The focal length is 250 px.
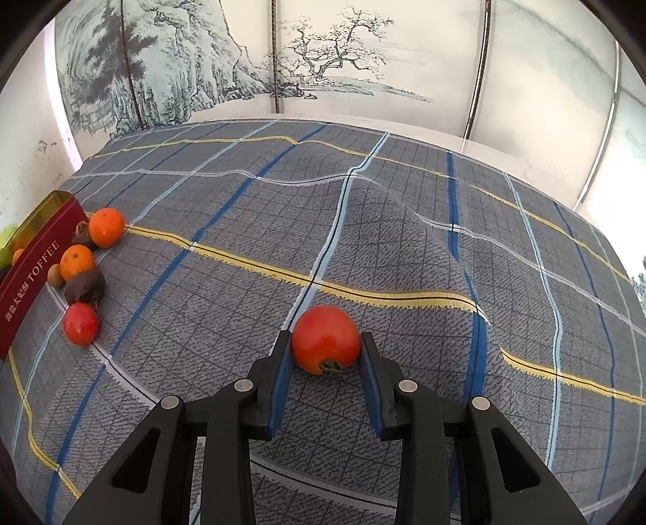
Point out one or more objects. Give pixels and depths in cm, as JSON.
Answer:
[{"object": "tomato", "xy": [325, 338], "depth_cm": 10.3}]

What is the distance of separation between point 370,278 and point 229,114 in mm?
676

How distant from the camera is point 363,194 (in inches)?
7.52

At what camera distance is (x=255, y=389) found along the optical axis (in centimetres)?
7.6

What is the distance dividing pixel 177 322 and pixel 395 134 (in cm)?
40.4

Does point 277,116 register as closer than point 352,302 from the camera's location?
No

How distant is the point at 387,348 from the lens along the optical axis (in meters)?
0.125

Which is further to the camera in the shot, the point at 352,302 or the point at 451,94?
the point at 451,94

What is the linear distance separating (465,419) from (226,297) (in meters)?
0.142

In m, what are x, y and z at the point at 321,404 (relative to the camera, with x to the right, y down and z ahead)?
(-0.001, 0.063, 0.109)

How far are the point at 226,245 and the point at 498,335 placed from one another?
202 mm

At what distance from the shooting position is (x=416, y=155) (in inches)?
11.78

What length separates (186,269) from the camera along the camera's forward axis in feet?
0.529

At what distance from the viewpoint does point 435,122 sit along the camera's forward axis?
0.484 m

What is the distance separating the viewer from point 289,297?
14.9cm

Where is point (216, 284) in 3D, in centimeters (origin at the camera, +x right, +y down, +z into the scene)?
(-7.1, 0.8, 15.4)

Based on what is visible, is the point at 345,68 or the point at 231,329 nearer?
the point at 231,329

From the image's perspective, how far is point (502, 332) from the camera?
0.130m
